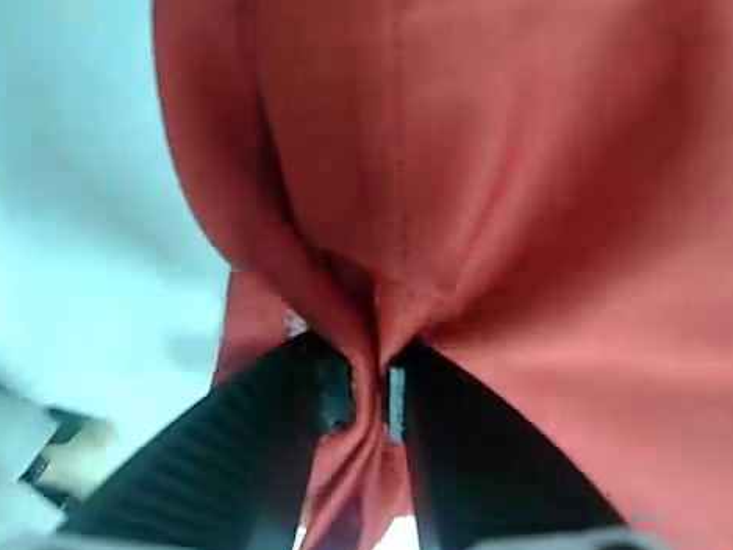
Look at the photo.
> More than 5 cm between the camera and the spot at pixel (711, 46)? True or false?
true
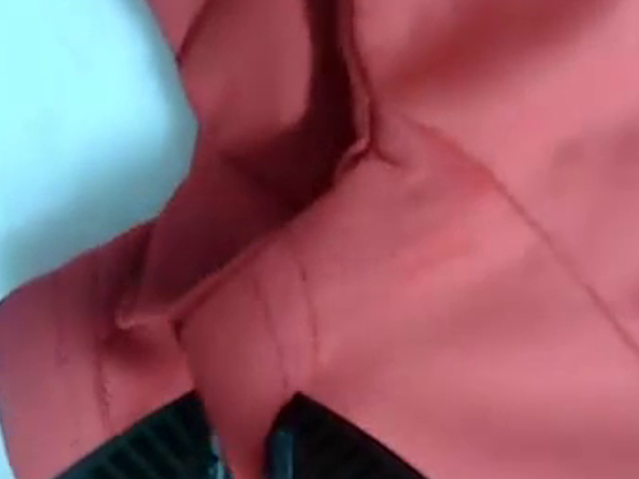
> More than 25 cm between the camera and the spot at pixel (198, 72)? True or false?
false
